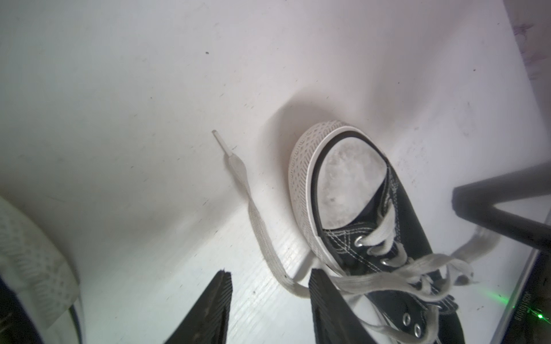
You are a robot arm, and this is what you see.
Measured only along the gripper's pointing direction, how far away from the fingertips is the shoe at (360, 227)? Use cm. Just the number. 3.2
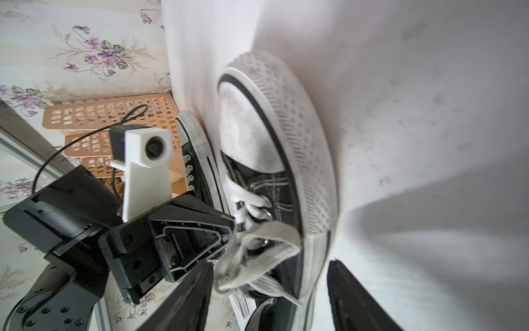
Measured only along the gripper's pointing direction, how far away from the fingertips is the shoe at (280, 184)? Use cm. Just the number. 2.2
